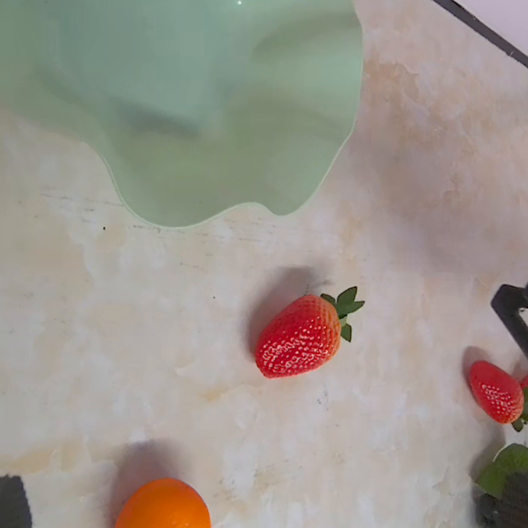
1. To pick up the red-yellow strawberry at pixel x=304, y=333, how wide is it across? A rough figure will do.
4 cm
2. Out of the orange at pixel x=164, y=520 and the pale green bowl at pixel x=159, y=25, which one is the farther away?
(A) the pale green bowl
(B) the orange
A
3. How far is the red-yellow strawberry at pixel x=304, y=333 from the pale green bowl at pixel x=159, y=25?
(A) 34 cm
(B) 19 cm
B
